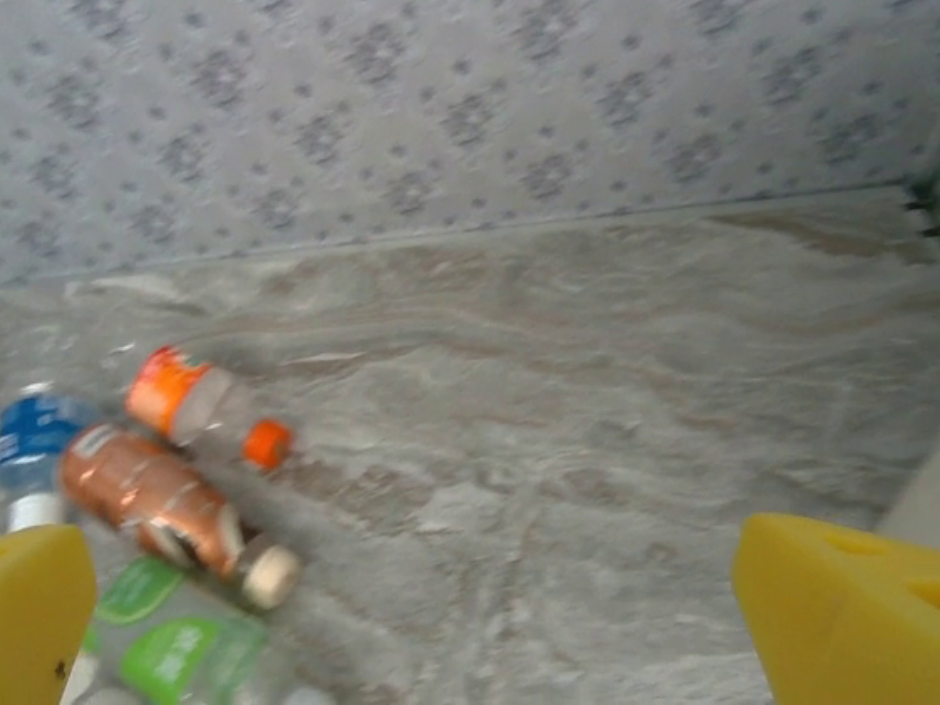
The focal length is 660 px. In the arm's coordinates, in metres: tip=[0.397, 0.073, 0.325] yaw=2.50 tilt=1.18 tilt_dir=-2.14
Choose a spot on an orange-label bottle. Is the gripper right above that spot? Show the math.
Orange-label bottle: at (181, 394)
Going straight down, the gripper lands: below the picture
Error right in the picture ≈ -0.201 m
Error up in the picture ≈ 0.214 m
Picture right, in the arm's axes = (cos(yaw), sin(yaw)) = (cos(2.50), sin(2.50)) = (-0.801, 0.598)
Picture up, in the arm's axes = (-sin(yaw), cos(yaw)) = (-0.598, -0.801)
Move = error right × picture right + error up × picture up = -0.201 × (-0.801, 0.598) + 0.214 × (-0.598, -0.801) = (0.033, -0.292) m
Target = tip + move = (0.397, 0.073) + (0.033, -0.292) = (0.430, -0.219) m
Length of the move = √(0.033² + (-0.292)²) = 0.294 m
Lined up (within 0.02 m)? 0.294 ≥ 0.02, so no
